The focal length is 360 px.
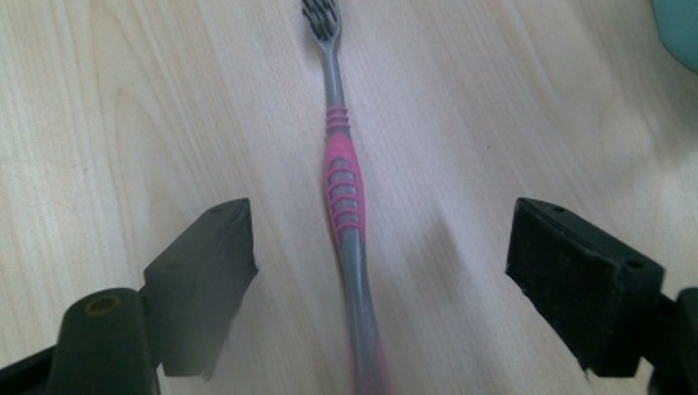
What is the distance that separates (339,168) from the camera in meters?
0.13

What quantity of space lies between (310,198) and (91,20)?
110mm

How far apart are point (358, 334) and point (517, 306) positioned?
61mm

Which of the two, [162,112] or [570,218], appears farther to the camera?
[162,112]

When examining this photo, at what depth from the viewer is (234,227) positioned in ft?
0.28

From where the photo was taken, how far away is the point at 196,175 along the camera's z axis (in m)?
0.13

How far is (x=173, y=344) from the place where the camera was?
0.219 feet

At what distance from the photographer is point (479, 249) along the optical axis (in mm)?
135

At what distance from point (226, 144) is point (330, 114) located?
4.1 cm

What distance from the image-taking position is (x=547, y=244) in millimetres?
81

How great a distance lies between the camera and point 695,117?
147 mm

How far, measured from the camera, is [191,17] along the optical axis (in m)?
0.14

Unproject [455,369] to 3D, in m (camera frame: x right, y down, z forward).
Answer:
(0.039, 0.063, 0.129)

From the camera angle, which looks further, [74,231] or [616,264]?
[74,231]

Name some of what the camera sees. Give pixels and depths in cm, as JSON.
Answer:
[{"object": "toothbrush", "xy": [346, 198], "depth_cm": 12.5}]

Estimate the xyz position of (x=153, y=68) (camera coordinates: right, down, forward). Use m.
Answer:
(-0.075, -0.050, 0.138)

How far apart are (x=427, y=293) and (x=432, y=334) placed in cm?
1.5
